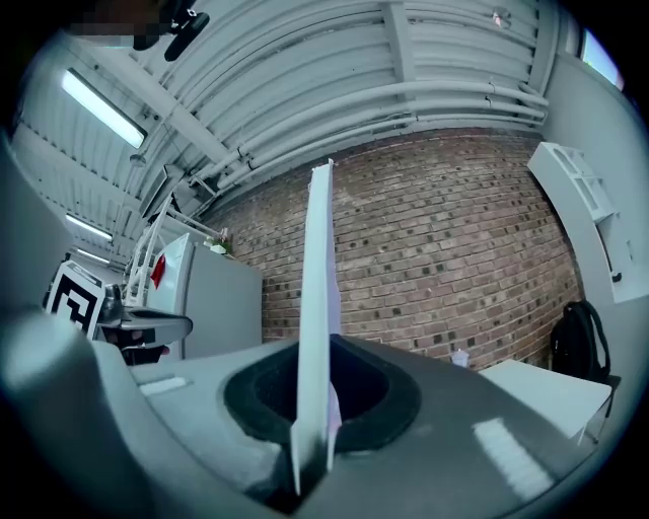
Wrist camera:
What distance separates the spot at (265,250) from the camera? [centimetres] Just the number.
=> 115.5
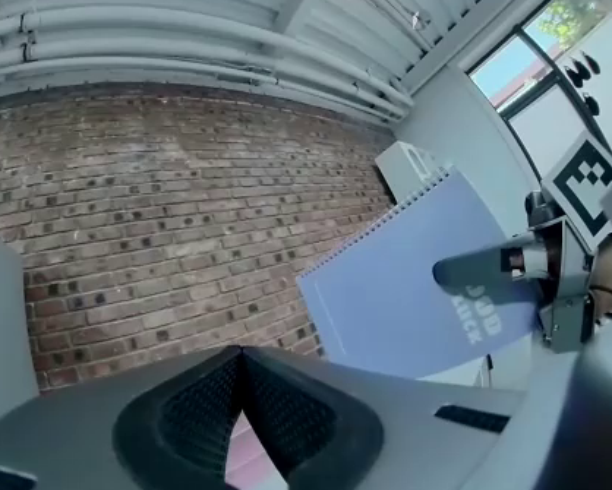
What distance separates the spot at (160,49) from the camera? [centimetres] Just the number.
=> 73.2
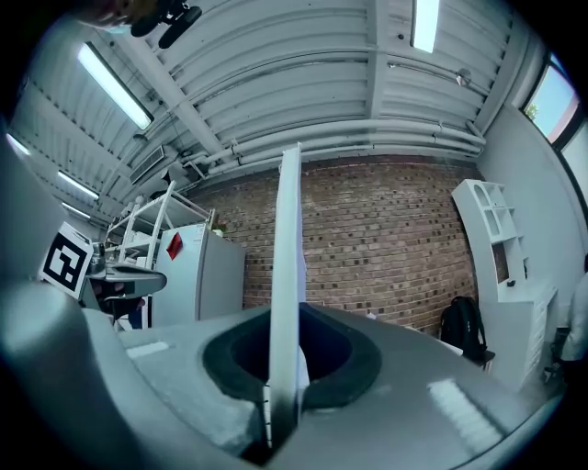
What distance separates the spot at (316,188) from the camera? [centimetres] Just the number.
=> 140.3
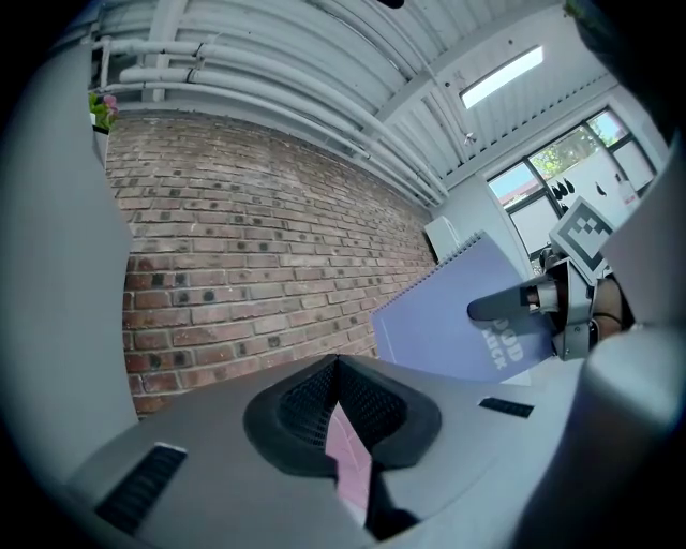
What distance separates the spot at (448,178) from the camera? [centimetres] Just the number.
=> 233.4
